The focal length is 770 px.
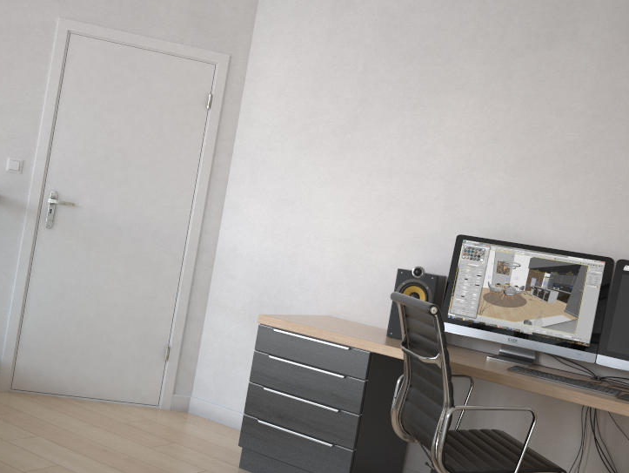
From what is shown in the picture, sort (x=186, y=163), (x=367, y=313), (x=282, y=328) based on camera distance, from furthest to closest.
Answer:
(x=186, y=163)
(x=367, y=313)
(x=282, y=328)

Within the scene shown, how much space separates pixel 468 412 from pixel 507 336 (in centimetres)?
48

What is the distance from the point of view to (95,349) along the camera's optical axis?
451cm

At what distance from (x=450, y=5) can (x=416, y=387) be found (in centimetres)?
201

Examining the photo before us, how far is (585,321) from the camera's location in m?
3.30

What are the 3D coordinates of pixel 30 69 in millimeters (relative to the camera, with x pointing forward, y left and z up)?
(4393, 1594, 936)

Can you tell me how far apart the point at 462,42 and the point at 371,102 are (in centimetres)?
57

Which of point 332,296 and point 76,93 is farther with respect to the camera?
point 76,93

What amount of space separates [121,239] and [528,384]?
101 inches

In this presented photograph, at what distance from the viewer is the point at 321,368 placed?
11.4 ft

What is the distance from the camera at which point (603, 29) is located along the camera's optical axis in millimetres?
3509

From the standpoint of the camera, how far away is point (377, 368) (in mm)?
3398

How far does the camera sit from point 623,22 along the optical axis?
346 centimetres

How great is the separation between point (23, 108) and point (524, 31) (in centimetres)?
274

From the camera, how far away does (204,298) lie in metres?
4.62

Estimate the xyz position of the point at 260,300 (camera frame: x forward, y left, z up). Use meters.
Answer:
(4.42, 0.31, -0.36)

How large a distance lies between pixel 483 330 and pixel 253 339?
1.46m

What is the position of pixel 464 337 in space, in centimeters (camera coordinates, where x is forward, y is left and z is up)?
(373, -73, -49)

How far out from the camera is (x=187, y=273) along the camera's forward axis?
4590 millimetres

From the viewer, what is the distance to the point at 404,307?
3.07m

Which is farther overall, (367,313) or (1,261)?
(1,261)

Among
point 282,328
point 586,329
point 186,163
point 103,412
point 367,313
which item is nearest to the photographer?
point 586,329

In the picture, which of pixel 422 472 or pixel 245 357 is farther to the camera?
pixel 245 357
